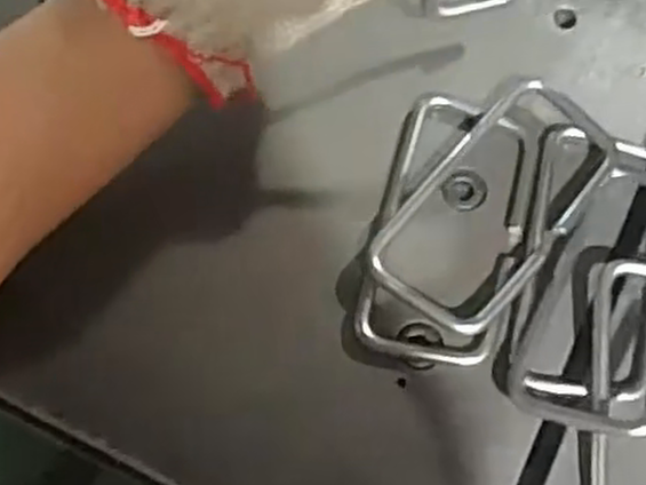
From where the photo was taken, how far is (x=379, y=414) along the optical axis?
309 mm

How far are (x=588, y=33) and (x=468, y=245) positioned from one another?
0.110 metres

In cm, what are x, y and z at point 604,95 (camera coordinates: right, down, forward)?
(11.4, -5.9, 35.3)

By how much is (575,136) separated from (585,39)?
52 mm

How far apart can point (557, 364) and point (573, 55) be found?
0.130 m

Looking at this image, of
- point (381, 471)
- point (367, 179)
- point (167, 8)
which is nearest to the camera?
point (167, 8)

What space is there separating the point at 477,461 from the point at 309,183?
0.389 feet

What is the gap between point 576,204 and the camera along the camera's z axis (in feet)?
1.067

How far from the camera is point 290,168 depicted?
336 millimetres

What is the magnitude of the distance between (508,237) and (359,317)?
0.065 m

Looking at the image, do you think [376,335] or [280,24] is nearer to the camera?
[280,24]

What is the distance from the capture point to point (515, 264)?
321 millimetres

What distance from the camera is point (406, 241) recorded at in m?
0.328

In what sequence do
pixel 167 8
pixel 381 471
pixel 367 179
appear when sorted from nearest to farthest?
pixel 167 8 → pixel 381 471 → pixel 367 179

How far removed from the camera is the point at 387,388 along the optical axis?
0.311m

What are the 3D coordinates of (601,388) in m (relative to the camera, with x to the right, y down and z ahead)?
(0.096, 0.050, 0.302)

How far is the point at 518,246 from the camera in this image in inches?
12.87

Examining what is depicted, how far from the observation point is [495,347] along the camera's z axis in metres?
0.313

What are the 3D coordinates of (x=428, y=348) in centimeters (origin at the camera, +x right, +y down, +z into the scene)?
(3.8, 3.8, 31.5)

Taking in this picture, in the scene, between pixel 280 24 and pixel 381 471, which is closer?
pixel 280 24

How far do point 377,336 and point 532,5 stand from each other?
0.159 meters

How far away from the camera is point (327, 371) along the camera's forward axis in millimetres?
313

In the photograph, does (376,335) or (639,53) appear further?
(639,53)
